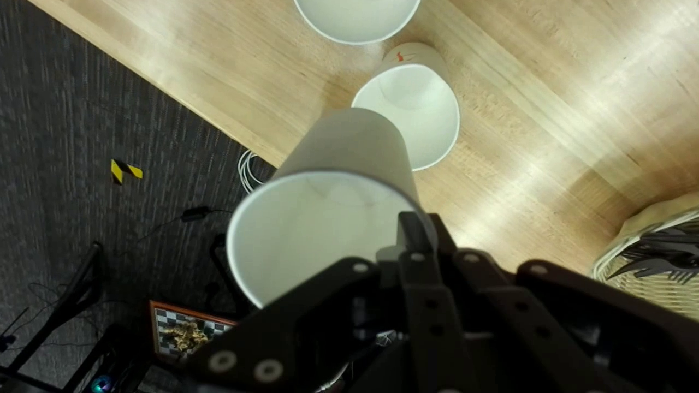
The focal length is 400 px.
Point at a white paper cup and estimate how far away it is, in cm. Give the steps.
Position in the image: (355, 22)
Edges: (306, 22), (407, 22)
Size in pixels = 407 - 306 = 101 px
True size ≈ 6.1 cm
Distance from the camera = focal length * true size / size in pixels = 400 * 6.1 / 101 = 24.2 cm
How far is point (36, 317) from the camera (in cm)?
292.4
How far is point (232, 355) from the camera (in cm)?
8.4
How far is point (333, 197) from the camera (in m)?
0.231
